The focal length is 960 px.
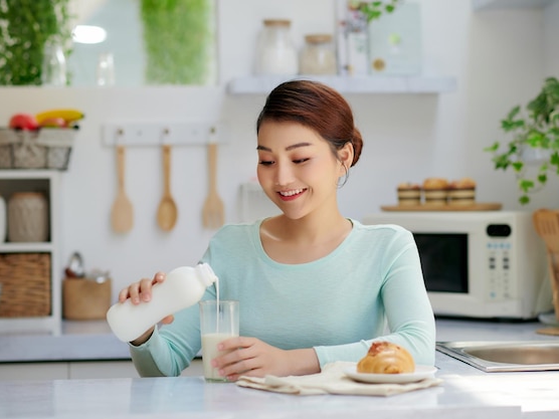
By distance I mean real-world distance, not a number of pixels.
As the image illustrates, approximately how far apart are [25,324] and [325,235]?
142 cm

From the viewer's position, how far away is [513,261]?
9.34ft

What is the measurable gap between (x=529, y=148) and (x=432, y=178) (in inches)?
14.8

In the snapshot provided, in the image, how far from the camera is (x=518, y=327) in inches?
111

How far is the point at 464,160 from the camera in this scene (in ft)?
11.2

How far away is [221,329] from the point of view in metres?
1.56

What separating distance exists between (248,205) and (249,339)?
174 cm

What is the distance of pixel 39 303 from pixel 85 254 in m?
0.31

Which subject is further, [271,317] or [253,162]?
[253,162]

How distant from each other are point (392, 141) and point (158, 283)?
1971 mm

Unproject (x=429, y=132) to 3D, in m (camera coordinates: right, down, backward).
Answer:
(0.53, -0.27, -3.40)

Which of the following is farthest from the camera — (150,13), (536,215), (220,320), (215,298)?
(150,13)

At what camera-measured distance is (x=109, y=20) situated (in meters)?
3.39

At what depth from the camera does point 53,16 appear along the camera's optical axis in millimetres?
3323

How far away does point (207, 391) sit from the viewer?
1.47m

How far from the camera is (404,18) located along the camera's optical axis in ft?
10.8

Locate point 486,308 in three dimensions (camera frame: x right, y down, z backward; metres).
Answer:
(0.62, 0.30, -2.87)

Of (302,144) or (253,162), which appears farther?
(253,162)

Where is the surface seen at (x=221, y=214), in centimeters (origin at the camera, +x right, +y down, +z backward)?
(-20, 2, -328)

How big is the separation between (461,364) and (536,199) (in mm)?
1559

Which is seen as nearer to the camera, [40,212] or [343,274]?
[343,274]

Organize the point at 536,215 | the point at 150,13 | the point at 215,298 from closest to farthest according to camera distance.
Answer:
the point at 215,298 < the point at 536,215 < the point at 150,13

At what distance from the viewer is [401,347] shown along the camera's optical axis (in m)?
1.54
